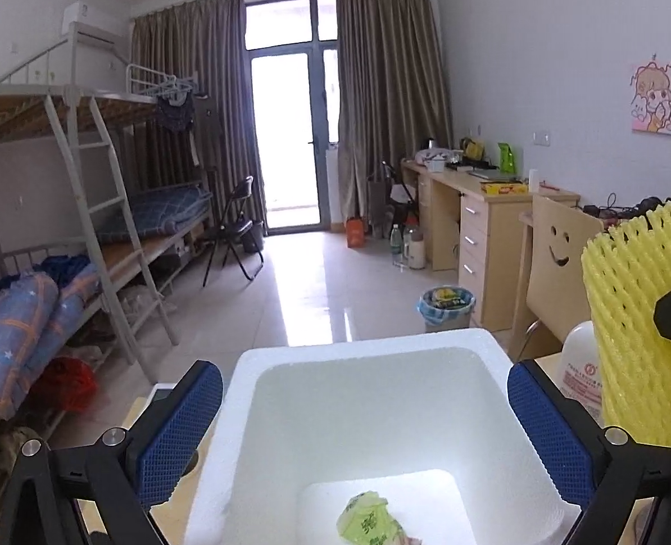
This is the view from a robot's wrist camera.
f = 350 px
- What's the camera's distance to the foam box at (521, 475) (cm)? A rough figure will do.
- 14 centimeters
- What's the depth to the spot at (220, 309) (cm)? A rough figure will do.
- 221 centimeters
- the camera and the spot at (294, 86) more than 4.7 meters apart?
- no
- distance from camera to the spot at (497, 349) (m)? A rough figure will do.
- 0.20 meters
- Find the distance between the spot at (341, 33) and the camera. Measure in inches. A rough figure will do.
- 111 inches
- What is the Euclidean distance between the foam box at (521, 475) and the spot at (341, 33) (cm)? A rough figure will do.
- 362 centimeters
